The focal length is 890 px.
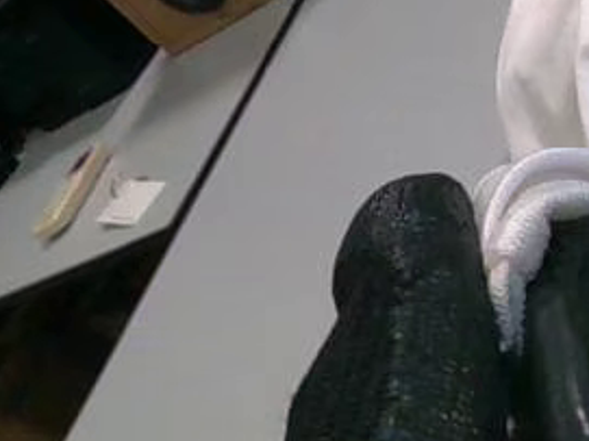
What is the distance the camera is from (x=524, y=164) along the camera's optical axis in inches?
3.32

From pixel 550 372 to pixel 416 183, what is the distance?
0.079 feet

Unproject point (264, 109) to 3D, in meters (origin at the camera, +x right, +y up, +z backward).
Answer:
(-0.026, 0.099, -0.784)

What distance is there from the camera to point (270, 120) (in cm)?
75.4

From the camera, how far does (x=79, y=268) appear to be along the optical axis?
86.5cm

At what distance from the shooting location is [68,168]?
1127 millimetres

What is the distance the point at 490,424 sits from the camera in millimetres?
61

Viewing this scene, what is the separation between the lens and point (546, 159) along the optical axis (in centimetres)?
8.5

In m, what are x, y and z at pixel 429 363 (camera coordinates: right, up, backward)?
(0.010, -0.010, -0.063)

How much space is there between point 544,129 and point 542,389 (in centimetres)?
30.0

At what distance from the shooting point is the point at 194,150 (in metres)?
0.842

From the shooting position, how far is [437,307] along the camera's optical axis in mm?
67

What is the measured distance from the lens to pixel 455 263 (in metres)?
0.072

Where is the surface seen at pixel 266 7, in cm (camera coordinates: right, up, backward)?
(-3.2, 23.9, -98.4)
